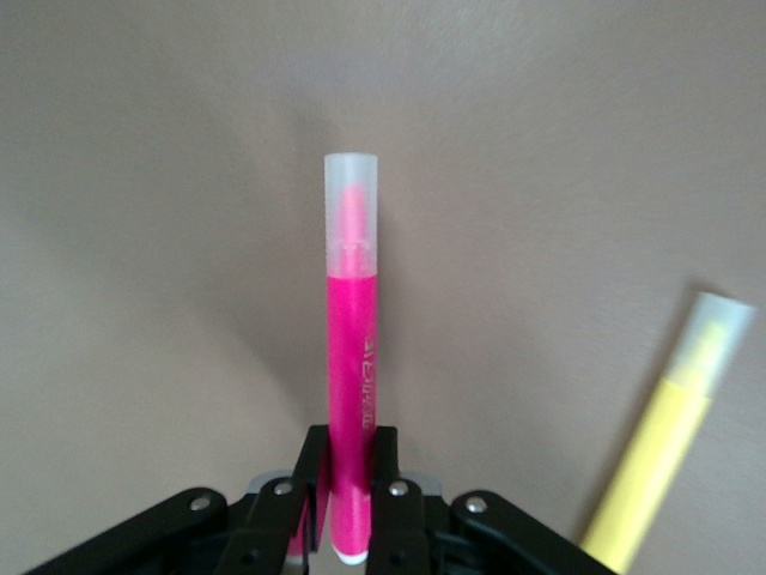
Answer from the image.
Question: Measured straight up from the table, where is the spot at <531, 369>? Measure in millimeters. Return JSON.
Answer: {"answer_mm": 0}

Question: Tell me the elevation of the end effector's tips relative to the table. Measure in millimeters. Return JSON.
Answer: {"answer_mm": 21}

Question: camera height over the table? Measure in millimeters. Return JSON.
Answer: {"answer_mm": 165}

